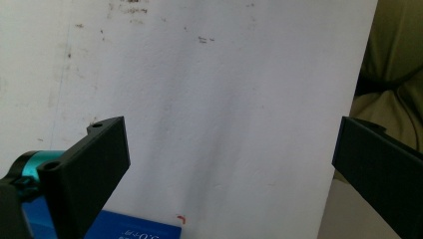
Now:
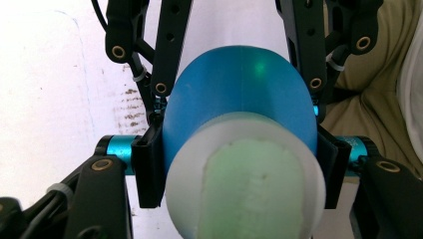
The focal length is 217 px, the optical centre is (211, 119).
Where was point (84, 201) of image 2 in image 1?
on the gripper
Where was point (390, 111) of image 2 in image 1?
out of view
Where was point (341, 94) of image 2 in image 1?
[369, 86]
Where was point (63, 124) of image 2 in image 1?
out of view
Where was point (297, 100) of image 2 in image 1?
out of view
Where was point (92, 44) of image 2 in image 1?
out of view
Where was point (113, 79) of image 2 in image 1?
out of view
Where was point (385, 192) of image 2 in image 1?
on the gripper
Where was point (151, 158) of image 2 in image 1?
moved
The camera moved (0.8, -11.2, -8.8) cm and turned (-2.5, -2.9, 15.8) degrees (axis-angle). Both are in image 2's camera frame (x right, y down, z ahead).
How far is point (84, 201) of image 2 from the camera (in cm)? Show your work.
Match in image 1: it moves with the camera, so can't triangulate
Depth by eye ≈ 5.8 cm
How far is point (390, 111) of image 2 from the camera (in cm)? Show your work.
Match in image 1: out of view, so can't triangulate
Depth by eye ≈ 39.4 cm
